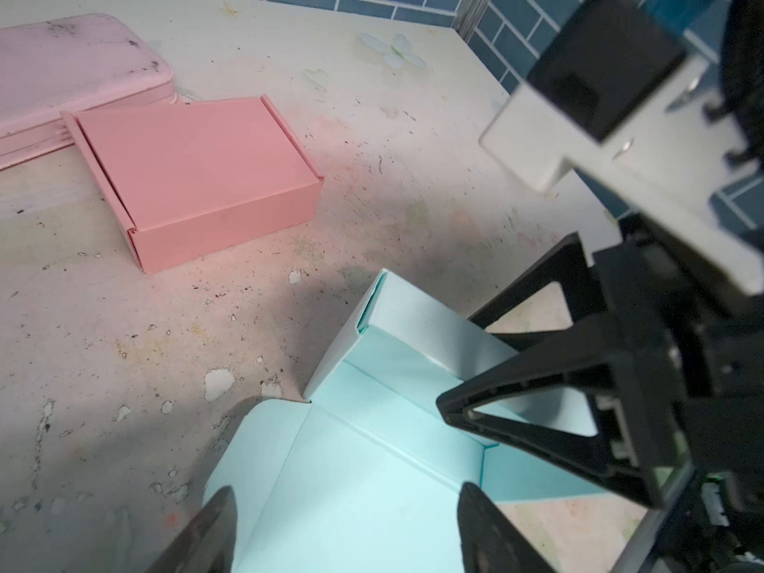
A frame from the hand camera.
Edge to edge, how wide is the pink box near <205, 172>?
Answer: 155 millimeters
Tell me the distance between the pink box near <205, 172> and the paper box near <345, 472>.
Answer: 223 millimeters
Depth reading at the paper box near <345, 472>?
Answer: 217 millimeters
Where along the depth axis is the pink box near <205, 172>, counting from the camera?
Answer: 237 millimeters
